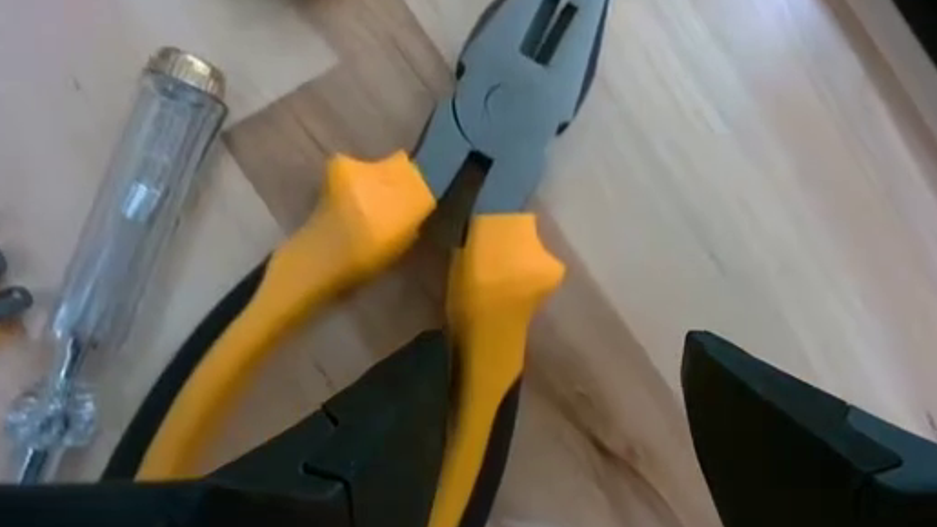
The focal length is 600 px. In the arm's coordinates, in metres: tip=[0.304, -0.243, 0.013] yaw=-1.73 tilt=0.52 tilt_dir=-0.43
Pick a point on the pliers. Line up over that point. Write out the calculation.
Pliers: at (526, 62)
Where the gripper would land: (566, 357)
Offset right in the image ≈ -0.012 m
Offset up in the image ≈ 0.054 m
Image right, in the arm's axes = (cos(yaw), sin(yaw)) = (cos(-1.73), sin(-1.73)) = (-0.159, -0.987)
Image up, in the arm's axes = (-sin(yaw), cos(yaw)) = (0.987, -0.159)
Move = offset right × image right + offset up × image up = -0.012 × (-0.159, -0.987) + 0.054 × (0.987, -0.159) = (0.055, 0.003) m
Target = tip + move = (0.304, -0.243) + (0.055, 0.003) = (0.359, -0.240) m
Distance to move = √(0.055² + 0.003²) = 0.055 m
Lined up before moving (within 0.02 m)? 0.055 ≥ 0.02, so no
